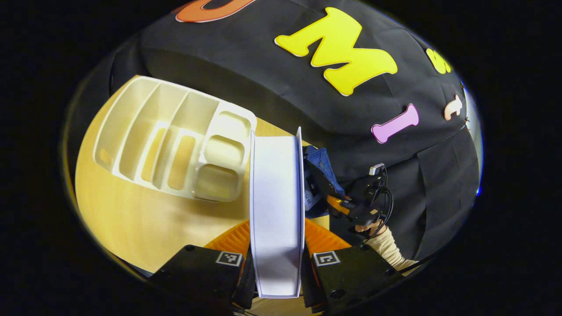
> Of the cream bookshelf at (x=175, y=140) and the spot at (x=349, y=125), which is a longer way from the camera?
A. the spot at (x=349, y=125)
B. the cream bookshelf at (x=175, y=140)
A
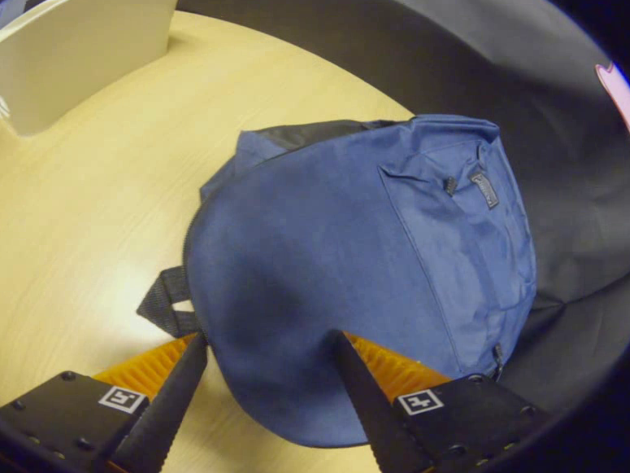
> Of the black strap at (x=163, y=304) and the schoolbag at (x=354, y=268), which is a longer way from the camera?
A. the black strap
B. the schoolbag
B
